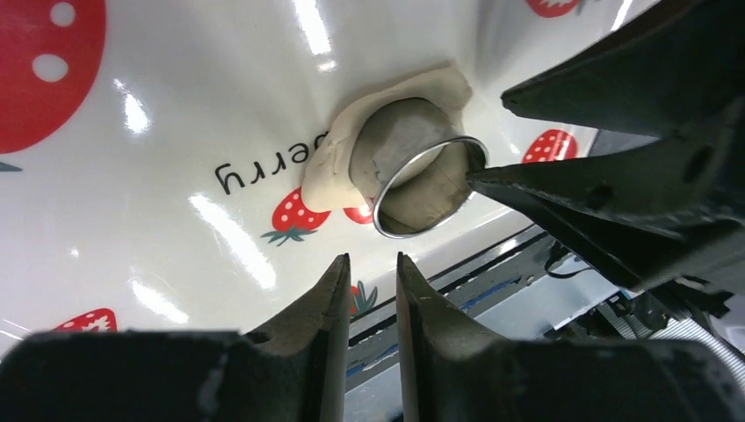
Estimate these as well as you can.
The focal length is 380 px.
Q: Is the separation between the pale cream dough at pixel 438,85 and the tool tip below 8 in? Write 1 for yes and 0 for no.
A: 1
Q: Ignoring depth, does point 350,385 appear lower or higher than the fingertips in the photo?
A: lower
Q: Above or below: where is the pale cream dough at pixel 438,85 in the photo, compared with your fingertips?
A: above
